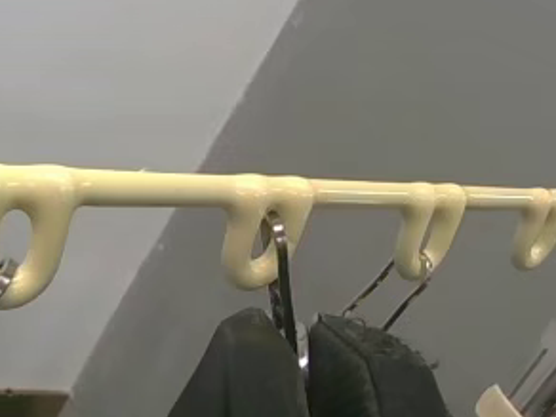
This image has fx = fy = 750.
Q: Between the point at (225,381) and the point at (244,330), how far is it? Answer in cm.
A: approximately 1.0 cm
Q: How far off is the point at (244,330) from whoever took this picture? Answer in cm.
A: approximately 8.5 cm
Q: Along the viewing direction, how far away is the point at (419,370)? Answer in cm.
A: approximately 7.9 cm
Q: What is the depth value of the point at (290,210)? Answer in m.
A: approximately 0.123 m
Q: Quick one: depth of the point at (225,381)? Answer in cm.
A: approximately 7.5 cm
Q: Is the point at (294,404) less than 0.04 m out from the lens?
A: nope
